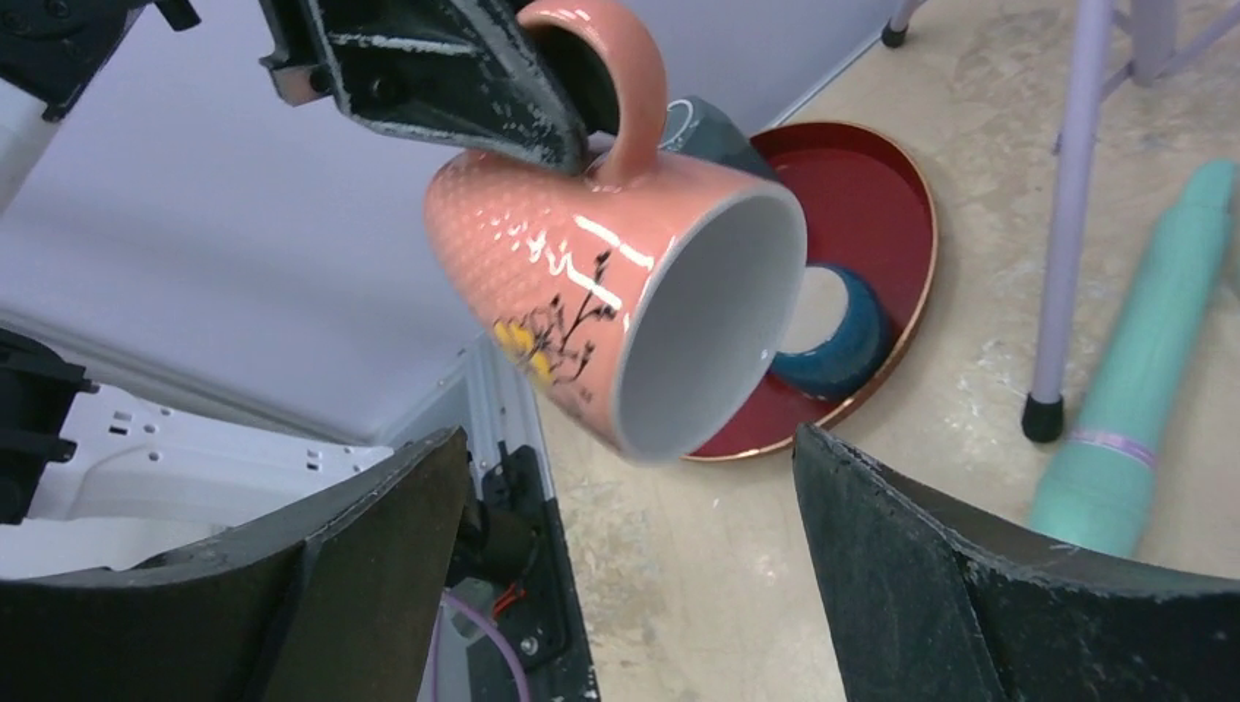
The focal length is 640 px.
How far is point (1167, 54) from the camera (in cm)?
35.3
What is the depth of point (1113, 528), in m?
0.28
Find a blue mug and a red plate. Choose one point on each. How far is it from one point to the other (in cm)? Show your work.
Blue mug: at (837, 342), depth ≈ 38.4 cm
Red plate: at (850, 174), depth ≈ 50.7 cm
Difference in the image plane ≈ 14.7 cm
Depth difference = 50.7 - 38.4 = 12.3 cm
Total distance = √(difference in the image plane² + depth difference²) = √(14.7² + 12.3²) = 19.2 cm
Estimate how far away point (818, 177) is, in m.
0.53
